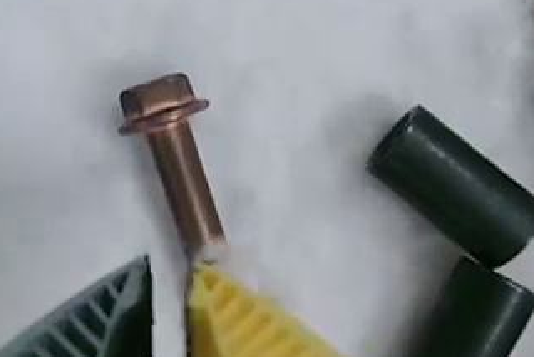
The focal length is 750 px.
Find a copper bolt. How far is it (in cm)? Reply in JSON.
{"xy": [179, 173], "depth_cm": 16.2}
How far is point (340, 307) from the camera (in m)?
0.171
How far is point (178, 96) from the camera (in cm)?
16.0
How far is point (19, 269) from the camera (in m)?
0.175
